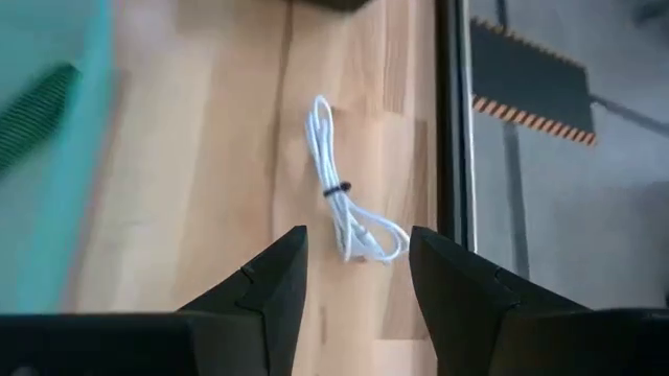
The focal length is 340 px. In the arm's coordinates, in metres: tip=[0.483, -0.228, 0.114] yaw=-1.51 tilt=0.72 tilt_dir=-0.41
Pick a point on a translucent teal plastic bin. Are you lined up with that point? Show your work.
Translucent teal plastic bin: at (54, 31)
Where the gripper would land if it went straight down: (278, 262)
Error right in the picture ≈ -0.140 m
Error up in the picture ≈ 0.127 m
Picture right, in the arm's axes = (cos(yaw), sin(yaw)) = (cos(-1.51), sin(-1.51)) = (0.061, -0.998)
Picture up, in the arm's axes = (-sin(yaw), cos(yaw)) = (0.998, 0.061)
Move = error right × picture right + error up × picture up = -0.140 × (0.061, -0.998) + 0.127 × (0.998, 0.061) = (0.118, 0.147) m
Goal = tip + move = (0.483, -0.228) + (0.118, 0.147) = (0.601, -0.081) m
Distance to move = √(0.118² + 0.147²) = 0.189 m
Lined up (within 0.02 m)? 0.189 ≥ 0.02, so no
